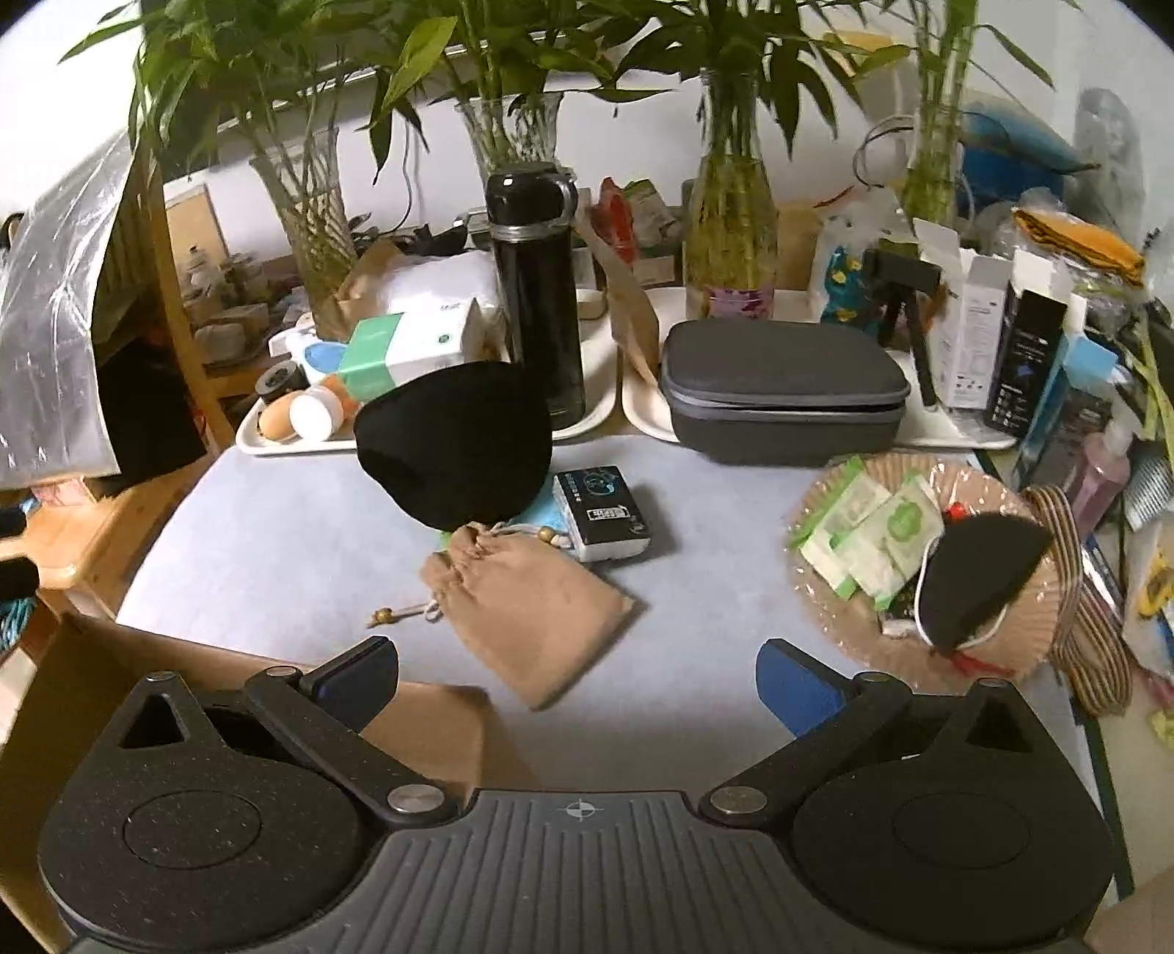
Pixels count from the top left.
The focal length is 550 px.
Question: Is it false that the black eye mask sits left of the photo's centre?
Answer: yes

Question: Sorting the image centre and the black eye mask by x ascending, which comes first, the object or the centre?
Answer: the centre

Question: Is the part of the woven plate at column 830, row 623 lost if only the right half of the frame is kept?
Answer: no

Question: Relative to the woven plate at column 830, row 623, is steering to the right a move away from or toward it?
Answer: toward

